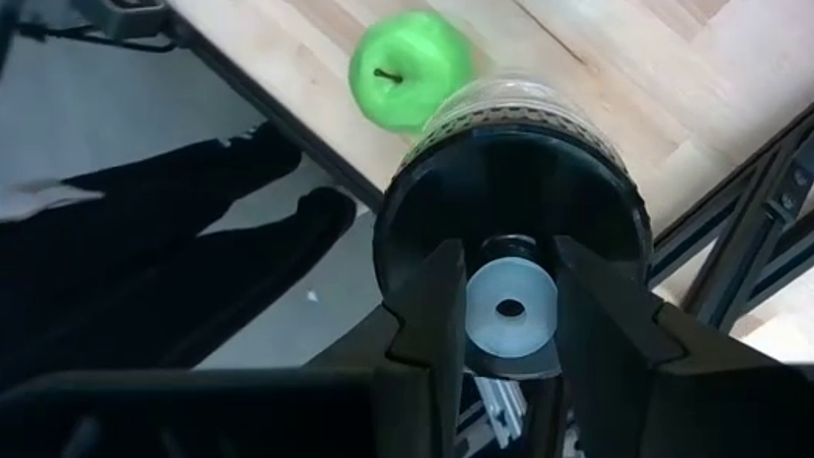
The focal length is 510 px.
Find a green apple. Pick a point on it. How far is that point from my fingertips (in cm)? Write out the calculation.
Where the fingertips would meet: pixel (518, 267), depth ~ 10.9 cm
Green apple: pixel (411, 59), depth ~ 30.1 cm
Forward = object depth - fingertip depth = 30.1 - 10.9 = 19.2 cm
Right of the fingertips ~ -4.5 cm
Down from the fingertips ~ -9.0 cm
Straight-line distance = sqrt(forward**2 + right**2 + down**2) = sqrt(19.2**2 + (-4.5)**2 + (-9.0)**2) = 21.7 cm
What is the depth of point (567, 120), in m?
0.124
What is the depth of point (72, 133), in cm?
163.6
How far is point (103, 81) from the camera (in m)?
1.529
